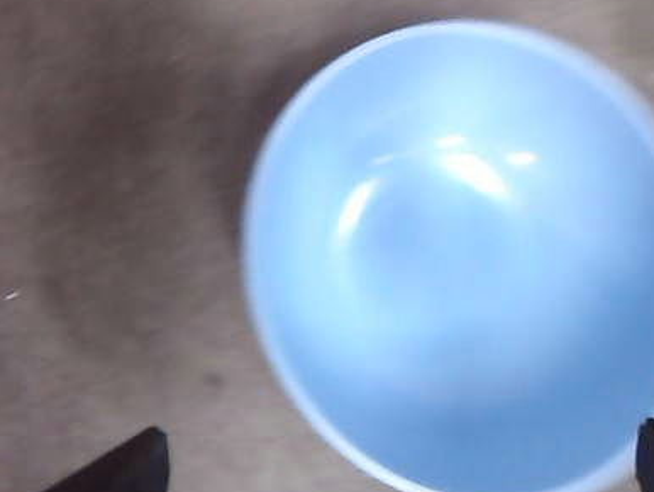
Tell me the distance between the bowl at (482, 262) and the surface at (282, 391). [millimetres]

80 mm

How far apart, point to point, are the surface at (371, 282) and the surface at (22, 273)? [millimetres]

107 mm

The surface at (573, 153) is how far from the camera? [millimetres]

252 mm

